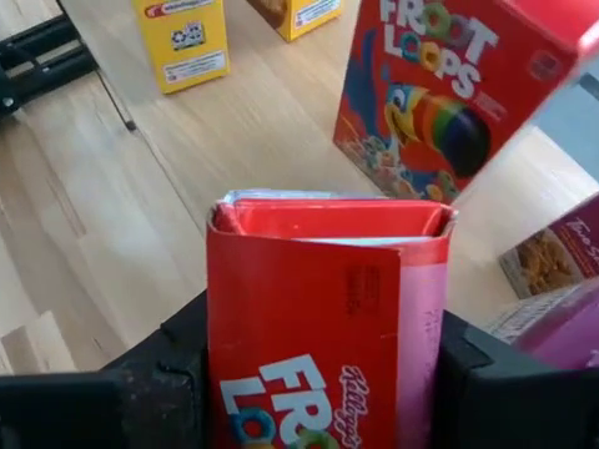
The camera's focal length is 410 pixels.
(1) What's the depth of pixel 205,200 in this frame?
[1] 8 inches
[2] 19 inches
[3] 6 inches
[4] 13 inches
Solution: 1
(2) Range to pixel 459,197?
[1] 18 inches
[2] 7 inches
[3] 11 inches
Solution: 2
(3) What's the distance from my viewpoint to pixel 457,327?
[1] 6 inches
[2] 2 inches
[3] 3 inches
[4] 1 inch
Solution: 3
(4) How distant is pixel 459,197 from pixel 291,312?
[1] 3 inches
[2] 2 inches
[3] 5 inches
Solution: 3
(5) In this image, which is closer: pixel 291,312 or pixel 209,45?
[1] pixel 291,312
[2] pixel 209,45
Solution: 1
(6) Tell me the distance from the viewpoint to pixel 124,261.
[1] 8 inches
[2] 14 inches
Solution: 2
